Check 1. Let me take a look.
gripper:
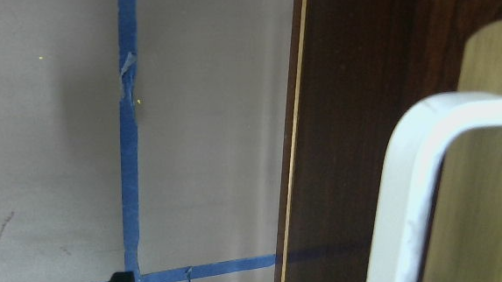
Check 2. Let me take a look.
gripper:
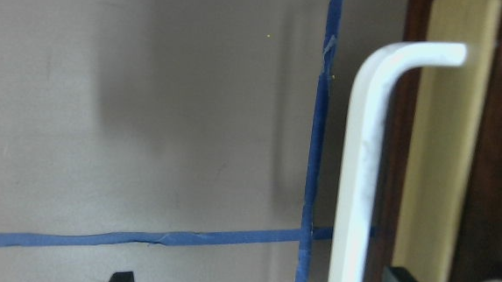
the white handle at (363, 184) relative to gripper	3.5 centimetres to the right; 4.2 centimetres up; 1.7 centimetres back
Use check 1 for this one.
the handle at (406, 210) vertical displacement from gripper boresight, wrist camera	3.5 centimetres up
